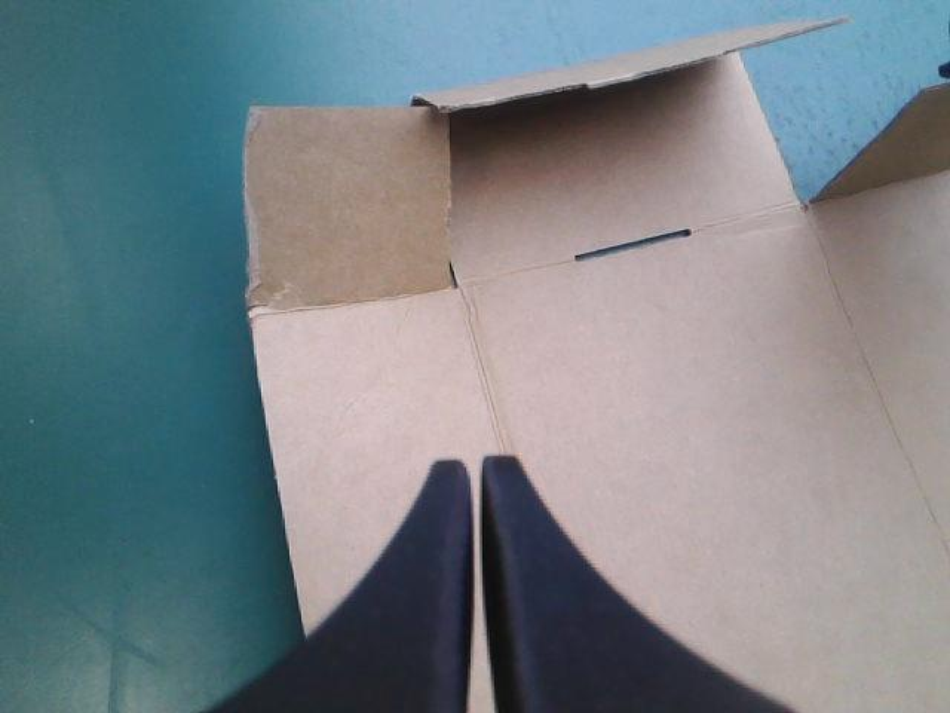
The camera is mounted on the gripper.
the box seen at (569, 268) ahead of fingertips along the approach axis (mm) = 243
lateral move to align with the box (mm; positive means right) = 50
